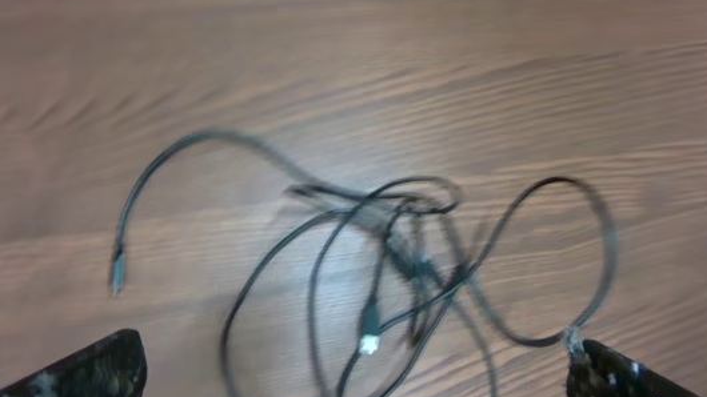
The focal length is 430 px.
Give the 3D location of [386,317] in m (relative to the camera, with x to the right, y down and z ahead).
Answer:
(0.030, 0.107, 0.386)

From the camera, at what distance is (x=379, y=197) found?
41.3cm

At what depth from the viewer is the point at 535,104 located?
0.466 meters

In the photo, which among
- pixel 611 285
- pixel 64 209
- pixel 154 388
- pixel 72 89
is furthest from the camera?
pixel 611 285

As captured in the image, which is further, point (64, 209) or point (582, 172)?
point (582, 172)

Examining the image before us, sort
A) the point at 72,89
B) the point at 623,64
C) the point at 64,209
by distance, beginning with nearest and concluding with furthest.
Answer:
the point at 64,209 < the point at 72,89 < the point at 623,64

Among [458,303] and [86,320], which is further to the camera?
[458,303]

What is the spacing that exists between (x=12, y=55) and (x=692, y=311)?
27.67 inches

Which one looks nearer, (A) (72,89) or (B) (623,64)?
(A) (72,89)

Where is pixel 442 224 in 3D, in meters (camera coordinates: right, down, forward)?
(0.086, 0.025, 0.416)

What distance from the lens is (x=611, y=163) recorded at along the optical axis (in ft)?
1.519

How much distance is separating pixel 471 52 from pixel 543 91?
9.1 centimetres

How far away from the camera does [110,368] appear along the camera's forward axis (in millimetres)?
82

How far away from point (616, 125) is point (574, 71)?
0.078 meters

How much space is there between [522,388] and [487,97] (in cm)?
29.0

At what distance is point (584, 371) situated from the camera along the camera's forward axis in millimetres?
89

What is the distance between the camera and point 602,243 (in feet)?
1.434

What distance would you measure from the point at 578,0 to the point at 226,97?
1.401ft

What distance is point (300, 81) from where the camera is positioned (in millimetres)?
431

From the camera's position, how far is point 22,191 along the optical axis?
0.367m

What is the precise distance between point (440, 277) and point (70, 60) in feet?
1.298

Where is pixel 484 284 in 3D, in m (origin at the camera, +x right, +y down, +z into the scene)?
(0.125, 0.082, 0.408)

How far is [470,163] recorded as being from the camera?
0.437 m
